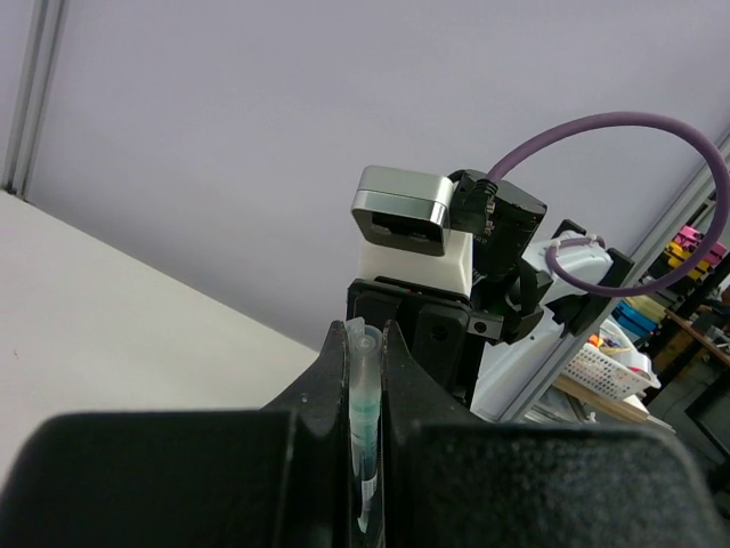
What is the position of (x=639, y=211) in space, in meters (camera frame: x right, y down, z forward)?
(0.440, -0.105, 0.728)

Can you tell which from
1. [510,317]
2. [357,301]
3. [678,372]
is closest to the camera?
[357,301]

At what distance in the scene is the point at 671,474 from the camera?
0.107 ft

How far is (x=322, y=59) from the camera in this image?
2.271 feet

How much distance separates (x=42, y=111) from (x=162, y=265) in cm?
32.4

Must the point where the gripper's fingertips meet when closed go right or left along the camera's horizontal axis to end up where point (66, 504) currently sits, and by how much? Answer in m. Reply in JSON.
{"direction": "left", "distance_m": 0.020}

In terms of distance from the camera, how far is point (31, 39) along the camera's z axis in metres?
0.696

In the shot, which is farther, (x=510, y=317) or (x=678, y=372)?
(x=678, y=372)

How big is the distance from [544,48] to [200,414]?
30.03 inches

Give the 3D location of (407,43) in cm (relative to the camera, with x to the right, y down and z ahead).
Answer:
(5.5, -35.1, 67.3)

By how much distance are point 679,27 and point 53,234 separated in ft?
3.303

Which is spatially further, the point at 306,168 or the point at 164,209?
the point at 164,209

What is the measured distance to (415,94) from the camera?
0.697 m

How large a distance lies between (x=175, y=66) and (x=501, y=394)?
82.2 cm

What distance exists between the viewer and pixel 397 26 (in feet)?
2.186

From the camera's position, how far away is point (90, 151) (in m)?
0.780

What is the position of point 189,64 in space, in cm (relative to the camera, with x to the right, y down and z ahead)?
(-29.2, -34.0, 71.3)

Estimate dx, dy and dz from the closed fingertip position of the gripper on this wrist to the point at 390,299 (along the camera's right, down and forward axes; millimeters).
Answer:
(11, -7, 66)

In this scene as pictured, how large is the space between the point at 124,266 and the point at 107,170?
187 millimetres

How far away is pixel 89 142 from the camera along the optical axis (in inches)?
30.48

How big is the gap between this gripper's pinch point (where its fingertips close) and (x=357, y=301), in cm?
7.0

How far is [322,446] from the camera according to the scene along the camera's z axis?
45 mm

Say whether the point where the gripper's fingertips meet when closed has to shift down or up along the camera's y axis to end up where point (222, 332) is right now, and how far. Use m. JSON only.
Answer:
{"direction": "down", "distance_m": 0.073}

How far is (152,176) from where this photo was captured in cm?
78.5

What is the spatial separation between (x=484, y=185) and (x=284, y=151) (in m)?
0.604

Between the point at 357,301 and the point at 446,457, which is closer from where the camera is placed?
the point at 446,457

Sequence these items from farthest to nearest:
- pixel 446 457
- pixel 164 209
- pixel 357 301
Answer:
pixel 164 209 > pixel 357 301 > pixel 446 457
